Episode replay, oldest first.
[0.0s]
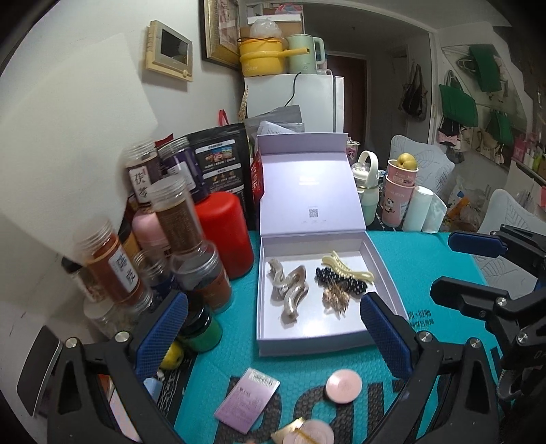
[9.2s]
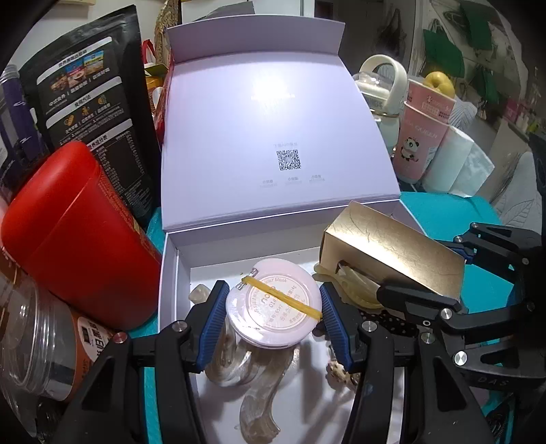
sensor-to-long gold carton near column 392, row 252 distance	11.5 centimetres.
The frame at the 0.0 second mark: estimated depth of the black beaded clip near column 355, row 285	34.0 centimetres.
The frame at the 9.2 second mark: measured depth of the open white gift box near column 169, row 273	14.2 centimetres.
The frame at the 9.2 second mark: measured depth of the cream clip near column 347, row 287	15.1 centimetres.
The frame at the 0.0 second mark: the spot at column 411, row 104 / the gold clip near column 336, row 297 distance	227.2 centimetres.
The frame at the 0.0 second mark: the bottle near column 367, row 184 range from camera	45.0 centimetres.
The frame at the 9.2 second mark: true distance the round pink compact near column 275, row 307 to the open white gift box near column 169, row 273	8.7 centimetres.
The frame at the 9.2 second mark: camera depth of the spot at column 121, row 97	13.0 centimetres.
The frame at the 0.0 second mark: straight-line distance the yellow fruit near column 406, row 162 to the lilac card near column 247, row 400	56.6 centimetres.
